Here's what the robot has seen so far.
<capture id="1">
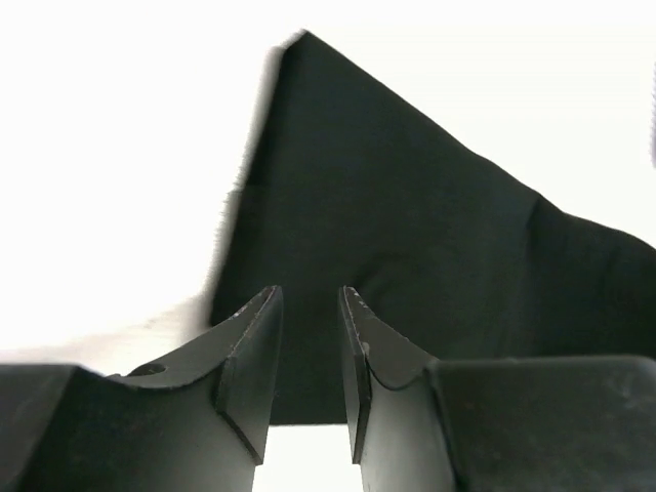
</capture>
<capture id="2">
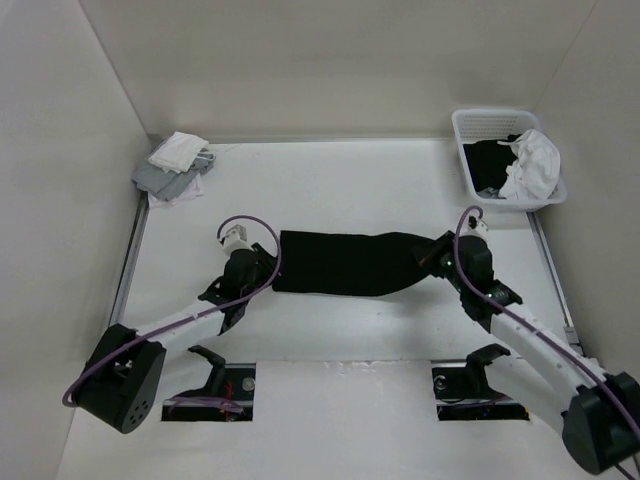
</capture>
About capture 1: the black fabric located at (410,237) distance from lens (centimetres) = 20.6
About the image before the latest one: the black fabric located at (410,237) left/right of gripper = right
